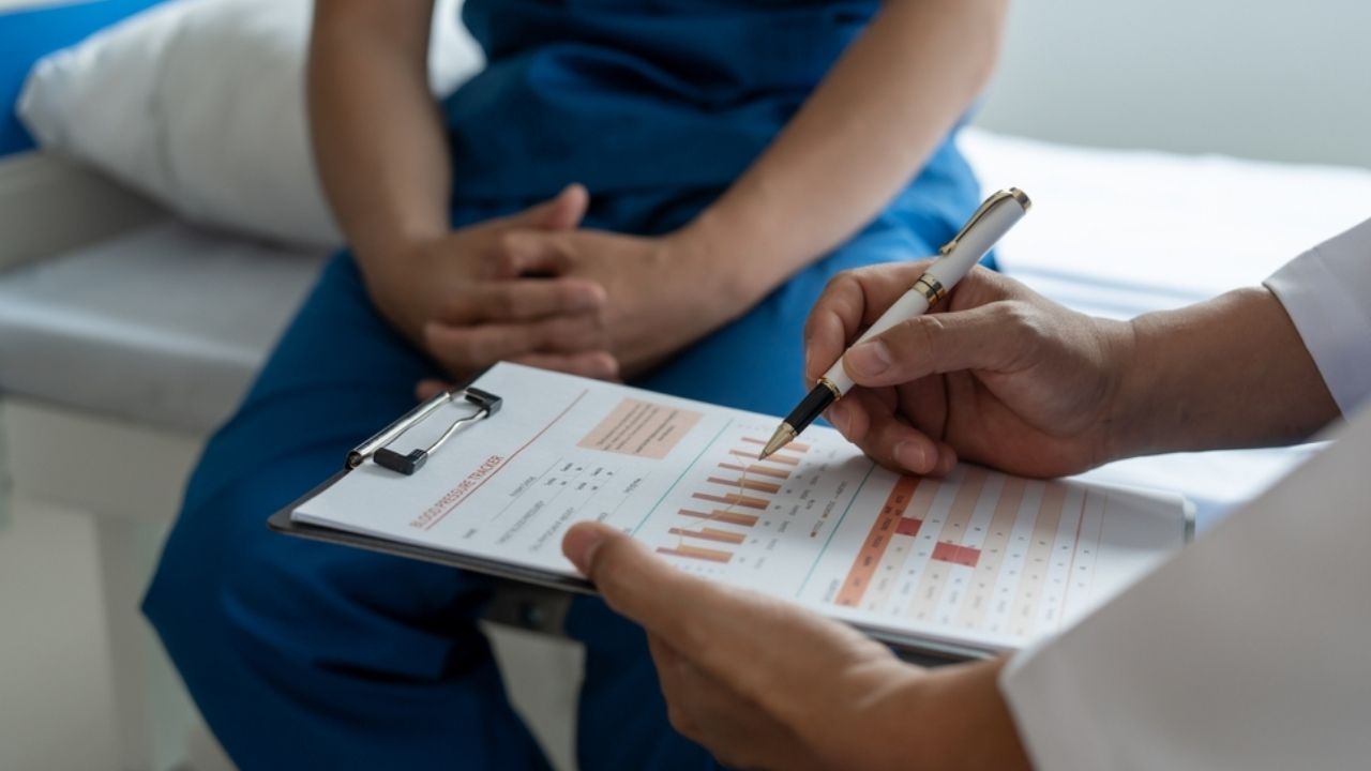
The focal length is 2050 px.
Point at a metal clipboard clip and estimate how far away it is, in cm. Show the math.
Position in the image: (412, 420)
Edges: (348, 468), (494, 394)
Apparent size = sqrt((494 - 348)**2 + (468 - 394)**2) = 164 px
Physical size ~ 5.4 cm
Depth = focal length * physical size / apparent size = 2050 * 5.4 / 164 = 67.5 cm
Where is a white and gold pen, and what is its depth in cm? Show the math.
Position in the image: (912, 303)
Edges: (758, 457), (1022, 191)
Apparent size = sqrt((1022 - 758)**2 + (457 - 191)**2) = 375 px
Physical size ~ 13.4 cm
Depth = focal length * physical size / apparent size = 2050 * 13.4 / 375 = 73.3 cm
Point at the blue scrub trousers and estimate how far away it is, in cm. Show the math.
Position in the image: (411, 618)
Edges: (192, 693), (967, 179)
Apparent size = sqrt((967 - 192)**2 + (693 - 179)**2) = 930 px
Physical size ~ 39.5 cm
Depth = focal length * physical size / apparent size = 2050 * 39.5 / 930 = 87.1 cm
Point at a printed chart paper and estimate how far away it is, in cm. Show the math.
Position in the image: (759, 515)
Edges: (307, 501), (1171, 549)
Apparent size = sqrt((1171 - 307)**2 + (549 - 501)**2) = 865 px
Physical size ~ 28.3 cm
Depth = focal length * physical size / apparent size = 2050 * 28.3 / 865 = 67.1 cm
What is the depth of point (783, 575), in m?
0.638
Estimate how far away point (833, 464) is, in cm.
71.7
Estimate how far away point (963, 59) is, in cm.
94.9
